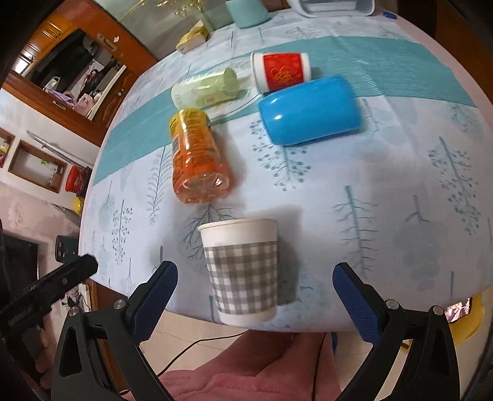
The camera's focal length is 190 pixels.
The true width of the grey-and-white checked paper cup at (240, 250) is 2.3 in.
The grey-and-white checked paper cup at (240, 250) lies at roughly 5.6 in from the camera.
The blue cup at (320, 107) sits 6.4 in from the camera.
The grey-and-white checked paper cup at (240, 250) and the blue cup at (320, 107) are 6.1 in apart.
